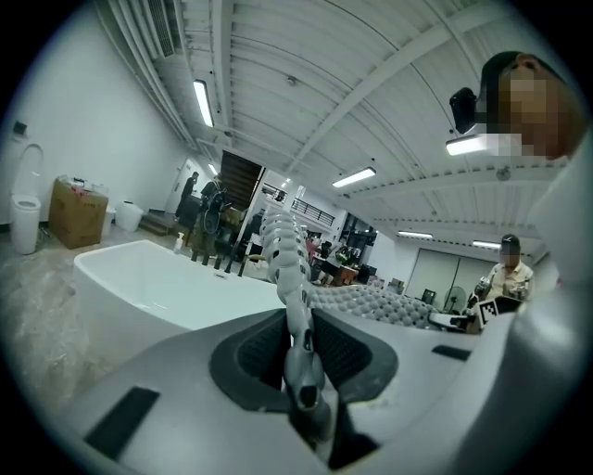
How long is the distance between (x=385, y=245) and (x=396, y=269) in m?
1.121

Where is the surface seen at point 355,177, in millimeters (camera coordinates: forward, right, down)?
(2476, 1107, -1167)

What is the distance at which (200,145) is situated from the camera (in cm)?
307.0

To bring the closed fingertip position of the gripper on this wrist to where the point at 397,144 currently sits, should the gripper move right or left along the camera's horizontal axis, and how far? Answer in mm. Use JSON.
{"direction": "right", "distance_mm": 1480}

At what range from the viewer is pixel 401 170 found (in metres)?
2.071

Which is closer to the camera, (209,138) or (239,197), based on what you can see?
(209,138)

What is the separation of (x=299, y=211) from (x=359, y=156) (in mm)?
3601

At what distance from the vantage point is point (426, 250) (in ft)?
13.762

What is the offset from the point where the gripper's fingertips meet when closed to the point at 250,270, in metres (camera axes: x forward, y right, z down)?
(2.973, -1.100, 0.696)

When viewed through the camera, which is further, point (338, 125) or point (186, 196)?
point (186, 196)

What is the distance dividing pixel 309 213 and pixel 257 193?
2461 mm

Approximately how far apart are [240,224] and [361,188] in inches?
132.35

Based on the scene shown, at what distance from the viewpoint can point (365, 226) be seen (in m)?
5.423

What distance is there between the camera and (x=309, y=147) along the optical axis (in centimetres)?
231.0

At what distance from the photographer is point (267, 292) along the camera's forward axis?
3.501 ft

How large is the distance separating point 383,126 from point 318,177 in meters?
2.377

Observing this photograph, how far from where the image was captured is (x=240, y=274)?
116.2cm

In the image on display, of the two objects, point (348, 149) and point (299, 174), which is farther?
point (299, 174)

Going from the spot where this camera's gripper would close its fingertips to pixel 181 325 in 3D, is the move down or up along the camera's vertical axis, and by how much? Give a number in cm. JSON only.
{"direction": "down", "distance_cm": 28.2}

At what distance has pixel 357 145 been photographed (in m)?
2.026

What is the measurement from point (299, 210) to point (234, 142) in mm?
3410

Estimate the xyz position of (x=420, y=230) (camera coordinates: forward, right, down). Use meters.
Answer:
(3.466, 3.714, -0.225)

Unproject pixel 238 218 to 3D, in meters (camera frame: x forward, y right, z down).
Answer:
(3.416, -1.529, -0.500)

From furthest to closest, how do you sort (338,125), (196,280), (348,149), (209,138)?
1. (209,138)
2. (348,149)
3. (338,125)
4. (196,280)

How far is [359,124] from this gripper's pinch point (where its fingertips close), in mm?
2431

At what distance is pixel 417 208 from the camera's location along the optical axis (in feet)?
9.450

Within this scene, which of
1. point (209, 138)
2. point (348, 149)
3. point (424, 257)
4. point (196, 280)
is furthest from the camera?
point (424, 257)
